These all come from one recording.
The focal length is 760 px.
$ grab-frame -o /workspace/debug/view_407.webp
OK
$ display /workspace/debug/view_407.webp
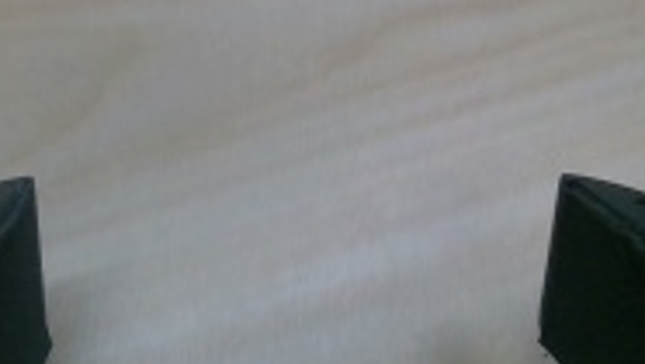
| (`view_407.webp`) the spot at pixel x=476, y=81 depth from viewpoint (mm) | 149 |
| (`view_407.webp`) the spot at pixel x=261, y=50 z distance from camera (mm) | 144 |
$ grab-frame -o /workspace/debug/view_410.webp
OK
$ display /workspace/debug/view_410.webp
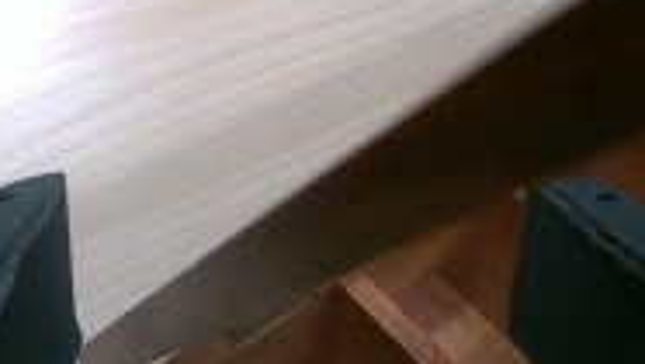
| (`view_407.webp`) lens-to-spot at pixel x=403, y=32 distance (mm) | 151 |
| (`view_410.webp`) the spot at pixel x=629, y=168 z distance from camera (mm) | 266 |
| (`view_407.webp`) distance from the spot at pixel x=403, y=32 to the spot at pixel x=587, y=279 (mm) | 72 |
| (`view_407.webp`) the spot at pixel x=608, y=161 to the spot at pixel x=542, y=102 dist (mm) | 16 |
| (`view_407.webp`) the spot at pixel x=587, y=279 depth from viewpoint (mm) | 94 |
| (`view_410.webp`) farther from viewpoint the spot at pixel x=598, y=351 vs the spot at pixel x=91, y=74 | spot at pixel x=91, y=74 |
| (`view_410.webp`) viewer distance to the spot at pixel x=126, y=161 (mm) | 260 |
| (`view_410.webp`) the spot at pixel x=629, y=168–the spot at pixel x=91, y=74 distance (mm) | 196 |
